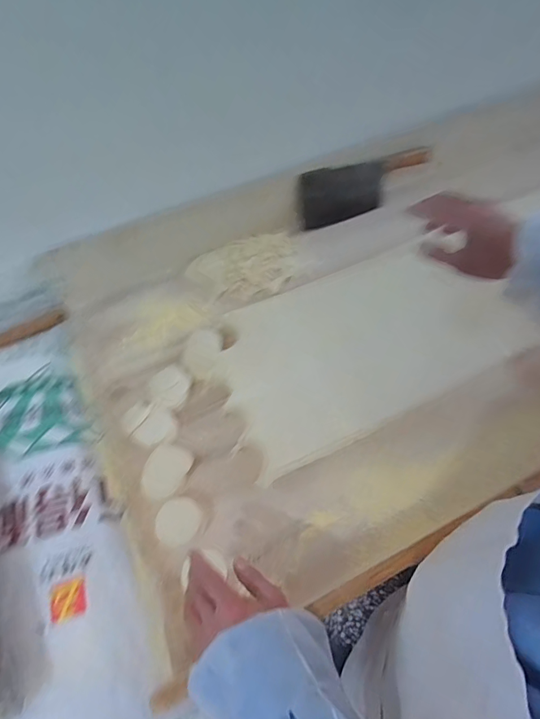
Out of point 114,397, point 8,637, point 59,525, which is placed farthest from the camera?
point 114,397

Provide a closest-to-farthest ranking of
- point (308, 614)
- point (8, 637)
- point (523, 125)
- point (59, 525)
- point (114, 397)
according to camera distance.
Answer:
point (308, 614), point (8, 637), point (59, 525), point (114, 397), point (523, 125)

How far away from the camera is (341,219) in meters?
0.860

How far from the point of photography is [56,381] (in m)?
0.724

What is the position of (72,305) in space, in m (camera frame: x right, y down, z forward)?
(-0.377, -0.104, 0.795)

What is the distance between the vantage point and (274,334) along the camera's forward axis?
701 millimetres

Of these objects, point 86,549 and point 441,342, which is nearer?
point 86,549

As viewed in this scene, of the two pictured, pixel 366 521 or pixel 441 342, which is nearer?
pixel 366 521

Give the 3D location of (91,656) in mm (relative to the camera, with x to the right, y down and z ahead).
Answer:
(-218, 362, 508)

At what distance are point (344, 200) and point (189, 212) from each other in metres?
0.312

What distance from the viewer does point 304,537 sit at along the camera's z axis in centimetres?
56.8

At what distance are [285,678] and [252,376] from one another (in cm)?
41.3

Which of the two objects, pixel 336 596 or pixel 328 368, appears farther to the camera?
pixel 328 368

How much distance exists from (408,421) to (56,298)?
0.666 meters

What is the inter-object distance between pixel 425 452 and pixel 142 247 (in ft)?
1.988

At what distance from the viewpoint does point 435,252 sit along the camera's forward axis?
44.5 cm

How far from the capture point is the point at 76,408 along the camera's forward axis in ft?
2.302

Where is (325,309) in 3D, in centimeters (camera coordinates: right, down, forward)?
(9.7, -8.8, 73.6)

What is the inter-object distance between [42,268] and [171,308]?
23.7 cm

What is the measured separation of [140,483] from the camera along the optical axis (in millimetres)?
603

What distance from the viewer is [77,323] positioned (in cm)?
80.4

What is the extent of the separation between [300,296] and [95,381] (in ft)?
1.265

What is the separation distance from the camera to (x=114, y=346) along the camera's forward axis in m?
0.745
